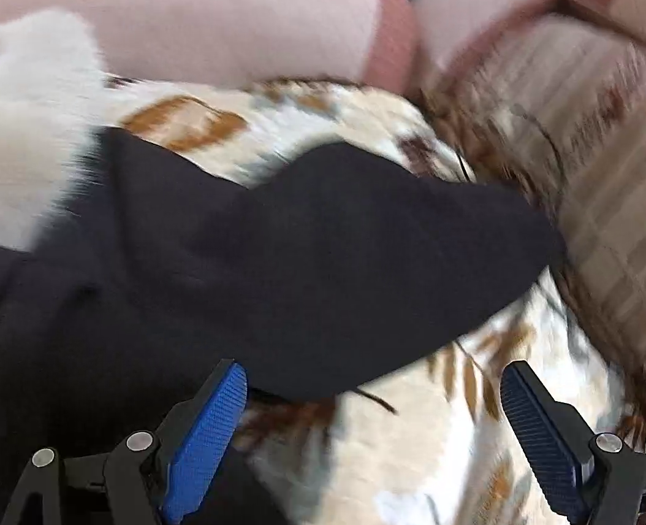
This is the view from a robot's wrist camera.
> Depth of the spot at pixel (205, 287) from the viewer?
A. 32.0 centimeters B. 17.7 centimeters
B.
> Let me know the depth of the spot at pixel (263, 435).
A. 18.0 centimeters B. 39.6 centimeters C. 26.7 centimeters
A.
> Which one's nearer, the spot at pixel (338, 389) or the spot at pixel (631, 411)?
A. the spot at pixel (631, 411) B. the spot at pixel (338, 389)
B.
> how much farther is the spot at pixel (469, 173) compared to the spot at pixel (206, 168)
A. 7.5 centimeters B. 16.0 centimeters
B.
> Please report the distance between the lens and the spot at pixel (458, 85).
A. 37.5 centimeters B. 54.6 centimeters
B.
> how far the spot at pixel (263, 435) from the spot at pixel (458, 85)
A. 83.5 centimeters B. 58.8 centimeters
B.
> What is the true 3D distance from the spot at pixel (206, 168) to the spot at pixel (338, 389)?
A. 21.4 centimeters B. 41.2 centimeters
A.
> How far is the spot at pixel (469, 173) located from the spot at pixel (631, 411)?
A. 36.0 centimeters B. 77.5 centimeters C. 166.8 centimeters
A.
